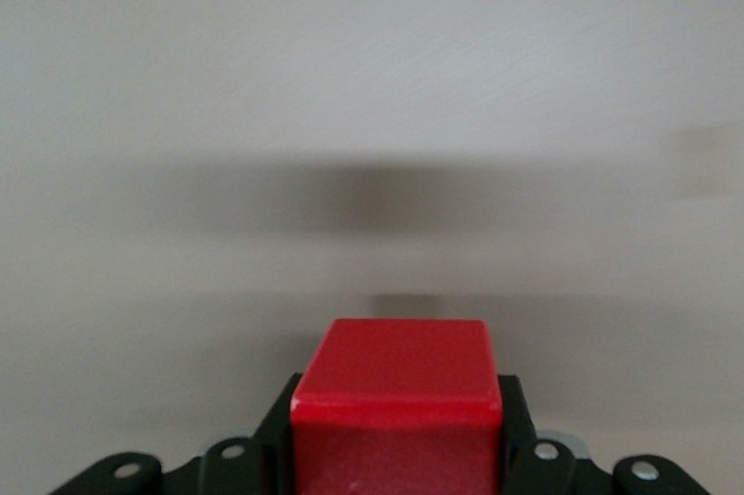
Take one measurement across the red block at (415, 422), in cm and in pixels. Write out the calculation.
Real size ~ 5.0 cm
Edge pixels: (292, 422), (501, 422)
Size in the image = 501 - 292 = 209 px
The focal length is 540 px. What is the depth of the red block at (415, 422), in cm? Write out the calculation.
Depth = focal length * real size / size in the image = 540 * 5.0 / 209 = 12.9 cm
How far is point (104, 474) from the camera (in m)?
0.10
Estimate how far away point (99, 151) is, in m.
0.20
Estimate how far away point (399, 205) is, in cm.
21.2
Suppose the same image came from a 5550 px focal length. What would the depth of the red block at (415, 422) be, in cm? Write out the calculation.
Depth = focal length * real size / size in the image = 5550 * 5.0 / 209 = 132.8 cm
